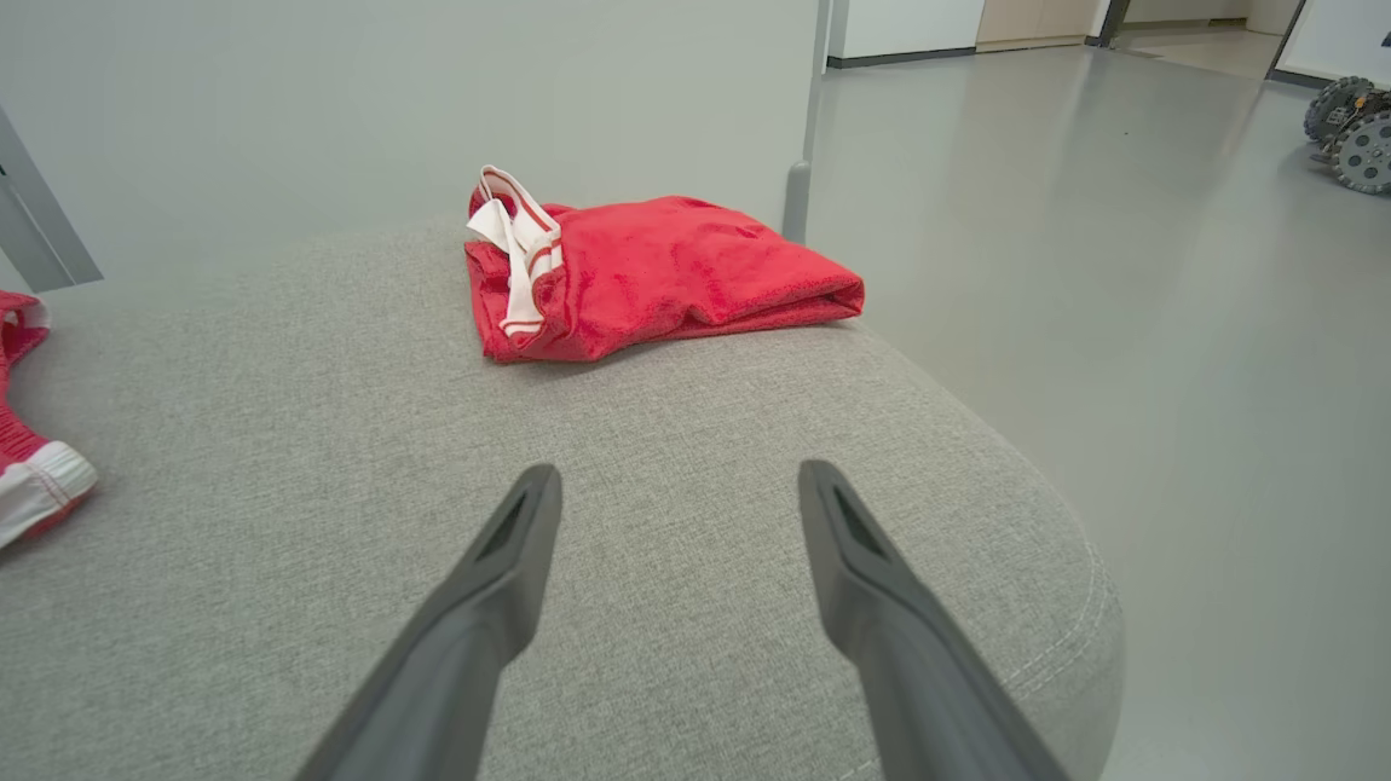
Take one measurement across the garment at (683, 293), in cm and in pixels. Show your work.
Actual size ≈ 21.2 cm
Edges: (467, 259), (838, 319)
Size in the image = √((838 - 467)² + (319 - 259)²) = 376 px
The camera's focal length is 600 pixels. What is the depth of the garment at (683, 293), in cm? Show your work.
Depth = focal length × actual size / size in the image = 600 × 21.2 / 376 = 33.8 cm
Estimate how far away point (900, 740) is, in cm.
6.6
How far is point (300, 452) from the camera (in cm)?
24.6
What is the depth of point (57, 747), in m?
0.164
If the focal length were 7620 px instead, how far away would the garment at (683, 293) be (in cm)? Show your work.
Depth = focal length × actual size / size in the image = 7620 × 21.2 / 376 = 429.6 cm
